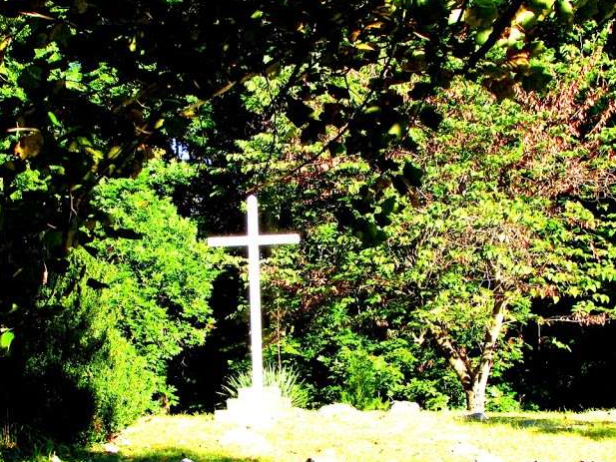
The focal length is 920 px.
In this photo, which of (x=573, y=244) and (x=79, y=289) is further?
(x=573, y=244)

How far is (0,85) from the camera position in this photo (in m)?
2.50

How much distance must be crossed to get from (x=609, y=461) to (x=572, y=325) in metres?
9.92

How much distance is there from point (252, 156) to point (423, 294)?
12.5ft

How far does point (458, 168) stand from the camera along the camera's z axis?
14699mm

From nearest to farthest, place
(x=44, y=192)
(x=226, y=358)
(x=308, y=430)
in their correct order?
(x=44, y=192), (x=308, y=430), (x=226, y=358)

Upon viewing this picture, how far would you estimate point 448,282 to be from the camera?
14.9 m

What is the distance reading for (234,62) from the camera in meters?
2.80

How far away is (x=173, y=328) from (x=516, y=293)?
5.58m

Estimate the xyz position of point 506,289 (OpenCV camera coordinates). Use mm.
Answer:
(3275, 978, 15409)

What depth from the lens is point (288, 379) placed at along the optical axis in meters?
14.7

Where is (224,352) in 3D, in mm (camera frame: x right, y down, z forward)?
(-1657, 2407, 18114)

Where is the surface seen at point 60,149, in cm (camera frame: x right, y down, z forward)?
(-62, -20, 228)

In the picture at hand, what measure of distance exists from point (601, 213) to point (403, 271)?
4955 millimetres

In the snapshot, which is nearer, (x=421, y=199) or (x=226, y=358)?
(x=421, y=199)

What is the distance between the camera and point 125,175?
269 centimetres

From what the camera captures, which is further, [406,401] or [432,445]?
[406,401]

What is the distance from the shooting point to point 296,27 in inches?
110

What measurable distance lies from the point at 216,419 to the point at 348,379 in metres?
3.67

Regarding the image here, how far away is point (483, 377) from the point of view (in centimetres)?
1553

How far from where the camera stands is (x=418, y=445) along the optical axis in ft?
32.2

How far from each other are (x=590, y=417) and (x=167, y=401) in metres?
6.47

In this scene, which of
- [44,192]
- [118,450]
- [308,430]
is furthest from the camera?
[308,430]
